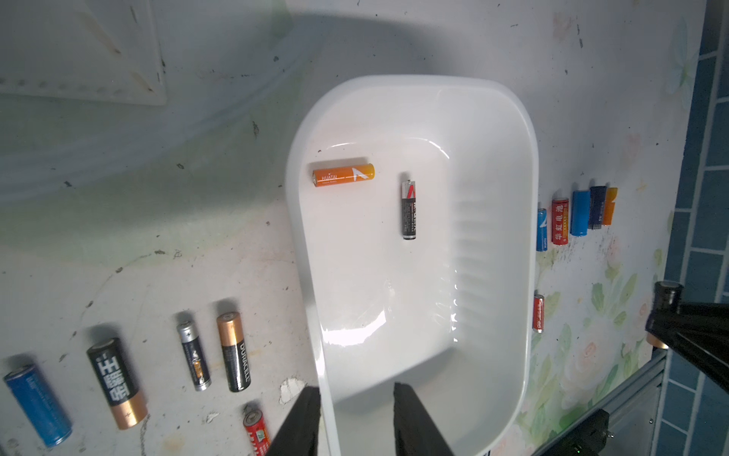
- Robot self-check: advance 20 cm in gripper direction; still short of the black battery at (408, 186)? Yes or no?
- no
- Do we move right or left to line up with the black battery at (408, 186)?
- right
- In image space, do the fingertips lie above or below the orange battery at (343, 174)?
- below
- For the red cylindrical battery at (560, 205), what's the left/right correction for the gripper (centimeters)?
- right 21.9 cm
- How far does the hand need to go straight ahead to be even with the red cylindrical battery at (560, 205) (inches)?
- 7.8 in
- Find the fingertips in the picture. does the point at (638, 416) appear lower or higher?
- lower
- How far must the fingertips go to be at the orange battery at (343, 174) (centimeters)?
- 12.1 cm
